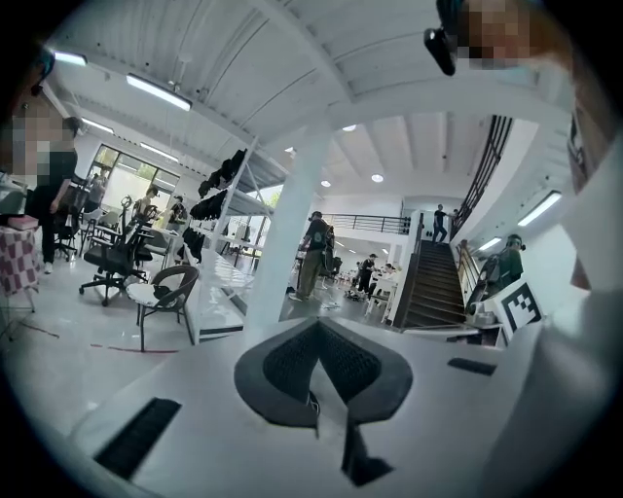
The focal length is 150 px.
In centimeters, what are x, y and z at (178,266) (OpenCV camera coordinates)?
(-126.9, 19.0, 106.9)

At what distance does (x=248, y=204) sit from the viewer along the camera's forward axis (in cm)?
146.1

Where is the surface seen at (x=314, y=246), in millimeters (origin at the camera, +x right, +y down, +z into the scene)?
(-6, -1, 2374)

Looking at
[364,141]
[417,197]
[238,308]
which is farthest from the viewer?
[417,197]

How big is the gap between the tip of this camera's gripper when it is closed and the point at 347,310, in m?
2.72

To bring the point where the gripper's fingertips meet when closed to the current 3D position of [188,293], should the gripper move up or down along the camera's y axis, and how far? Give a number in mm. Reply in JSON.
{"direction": "down", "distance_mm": 326}

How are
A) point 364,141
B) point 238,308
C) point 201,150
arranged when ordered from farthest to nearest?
point 364,141 > point 201,150 > point 238,308

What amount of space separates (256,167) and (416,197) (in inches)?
278.55

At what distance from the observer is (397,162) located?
5.70 metres

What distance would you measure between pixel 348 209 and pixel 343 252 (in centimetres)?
216.8

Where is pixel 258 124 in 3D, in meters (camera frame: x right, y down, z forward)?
(-0.903, -1.955, 1.847)

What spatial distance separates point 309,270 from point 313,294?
3.201 ft

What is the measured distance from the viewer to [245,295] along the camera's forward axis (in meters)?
1.86

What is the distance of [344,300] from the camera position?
336.1cm

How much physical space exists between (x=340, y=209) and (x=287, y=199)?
20.970 ft

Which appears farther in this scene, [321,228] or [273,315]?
[321,228]

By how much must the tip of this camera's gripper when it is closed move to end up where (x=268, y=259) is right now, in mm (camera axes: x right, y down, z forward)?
(-412, 55, 1113)

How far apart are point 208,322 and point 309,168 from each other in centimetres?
177.2

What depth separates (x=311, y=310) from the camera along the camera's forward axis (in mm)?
2082

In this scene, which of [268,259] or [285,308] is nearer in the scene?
[268,259]

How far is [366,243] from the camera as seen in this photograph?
661.5 centimetres

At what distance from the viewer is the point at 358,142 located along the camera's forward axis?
5166 millimetres

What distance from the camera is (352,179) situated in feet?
24.00

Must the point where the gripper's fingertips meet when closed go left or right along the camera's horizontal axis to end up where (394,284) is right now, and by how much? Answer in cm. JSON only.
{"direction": "right", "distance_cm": 148.2}

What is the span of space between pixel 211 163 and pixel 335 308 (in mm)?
4622

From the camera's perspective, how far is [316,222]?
2.37 metres
